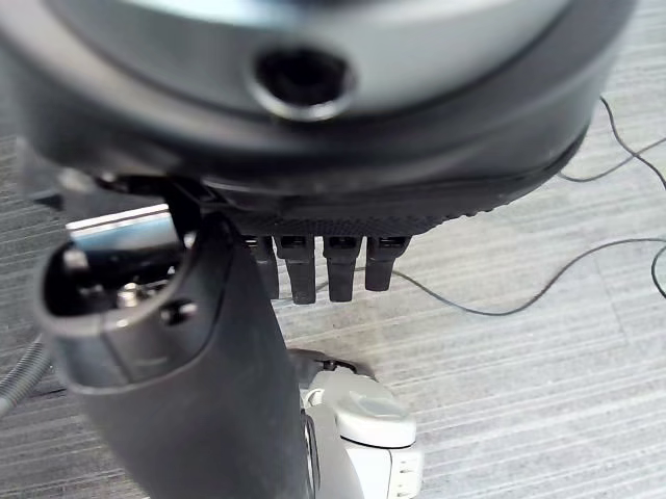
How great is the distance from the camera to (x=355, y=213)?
7.7cm

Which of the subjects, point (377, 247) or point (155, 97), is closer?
point (155, 97)

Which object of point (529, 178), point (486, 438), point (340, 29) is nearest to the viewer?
point (340, 29)

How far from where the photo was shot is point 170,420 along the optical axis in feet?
0.189

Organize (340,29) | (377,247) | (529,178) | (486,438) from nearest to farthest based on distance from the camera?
(340,29)
(529,178)
(377,247)
(486,438)

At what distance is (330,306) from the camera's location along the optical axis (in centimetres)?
61.1

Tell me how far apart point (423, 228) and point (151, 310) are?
0.073m

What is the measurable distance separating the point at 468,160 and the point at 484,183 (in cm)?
1.1

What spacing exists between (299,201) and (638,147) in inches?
35.57

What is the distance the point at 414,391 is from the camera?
576 mm

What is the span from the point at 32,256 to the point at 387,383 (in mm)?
782

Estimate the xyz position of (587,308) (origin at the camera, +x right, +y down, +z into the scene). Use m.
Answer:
(0.486, 0.087, 0.598)

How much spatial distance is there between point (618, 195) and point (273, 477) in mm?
843

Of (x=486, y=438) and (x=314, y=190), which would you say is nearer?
(x=314, y=190)

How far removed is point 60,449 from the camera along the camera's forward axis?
0.596 meters

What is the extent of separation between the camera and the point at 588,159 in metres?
0.655

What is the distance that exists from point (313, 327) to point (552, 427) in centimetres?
45.8

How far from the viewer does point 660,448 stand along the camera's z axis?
21.28 inches

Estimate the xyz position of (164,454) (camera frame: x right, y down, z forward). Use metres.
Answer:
(-0.032, 0.037, 0.061)

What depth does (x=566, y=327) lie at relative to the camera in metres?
0.591

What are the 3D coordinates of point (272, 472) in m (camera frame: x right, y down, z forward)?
(-0.015, 0.055, 0.082)

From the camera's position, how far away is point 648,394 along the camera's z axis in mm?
562

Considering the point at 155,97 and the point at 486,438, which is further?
the point at 486,438
